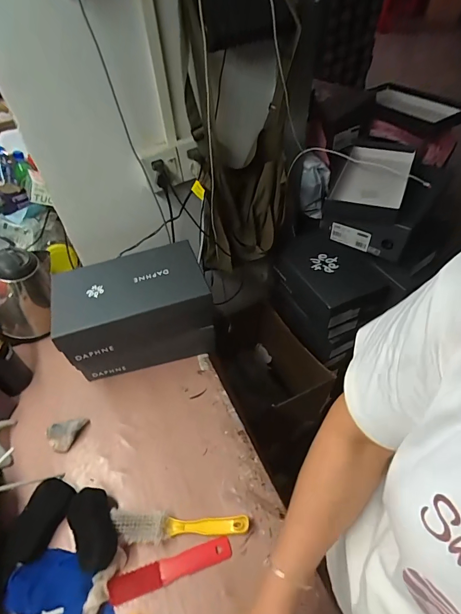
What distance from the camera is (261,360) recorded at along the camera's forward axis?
141.3 centimetres

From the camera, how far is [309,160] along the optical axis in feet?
3.217

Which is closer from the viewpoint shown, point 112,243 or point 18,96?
point 18,96

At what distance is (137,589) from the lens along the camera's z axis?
1.648 ft

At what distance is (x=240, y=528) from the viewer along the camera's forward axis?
21.44 inches

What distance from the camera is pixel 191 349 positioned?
77.0 cm

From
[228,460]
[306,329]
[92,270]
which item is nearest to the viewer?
[228,460]

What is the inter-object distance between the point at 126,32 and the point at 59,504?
830mm

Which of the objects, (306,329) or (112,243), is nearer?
(112,243)

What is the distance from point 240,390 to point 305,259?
22.61 inches

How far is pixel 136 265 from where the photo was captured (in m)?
0.699

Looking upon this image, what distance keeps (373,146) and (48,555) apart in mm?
1173

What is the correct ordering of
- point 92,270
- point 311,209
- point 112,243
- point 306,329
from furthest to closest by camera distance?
point 306,329 > point 311,209 > point 112,243 > point 92,270

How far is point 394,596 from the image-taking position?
11.31 inches

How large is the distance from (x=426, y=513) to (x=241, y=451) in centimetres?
43.7

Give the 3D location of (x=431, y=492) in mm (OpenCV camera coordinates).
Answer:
(133, 125, 234)

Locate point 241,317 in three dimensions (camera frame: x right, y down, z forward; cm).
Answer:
(4.0, 4.7, 138.9)

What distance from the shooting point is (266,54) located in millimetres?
744

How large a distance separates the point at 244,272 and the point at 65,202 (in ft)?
1.914

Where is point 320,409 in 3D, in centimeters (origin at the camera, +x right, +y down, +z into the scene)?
(30.4, 35.3, 119.4)

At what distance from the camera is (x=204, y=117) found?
729mm

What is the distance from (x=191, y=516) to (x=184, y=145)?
0.749 metres

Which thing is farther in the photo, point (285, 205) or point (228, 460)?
point (285, 205)
